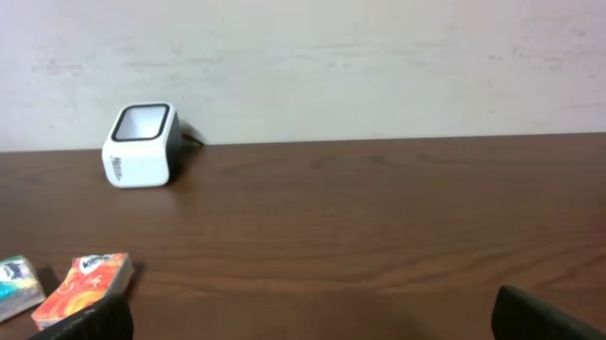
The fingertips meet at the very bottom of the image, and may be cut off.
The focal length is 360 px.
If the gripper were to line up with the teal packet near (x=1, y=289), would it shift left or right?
left
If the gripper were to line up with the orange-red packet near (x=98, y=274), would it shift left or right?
left
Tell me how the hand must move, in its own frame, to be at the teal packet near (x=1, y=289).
0.26 m left; 0.13 m down; 0.16 m forward
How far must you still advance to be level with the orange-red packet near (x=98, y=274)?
0.18 m
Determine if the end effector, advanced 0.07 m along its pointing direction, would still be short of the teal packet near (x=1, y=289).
yes
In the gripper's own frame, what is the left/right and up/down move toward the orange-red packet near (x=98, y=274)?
0.18 m left; 0.12 m down
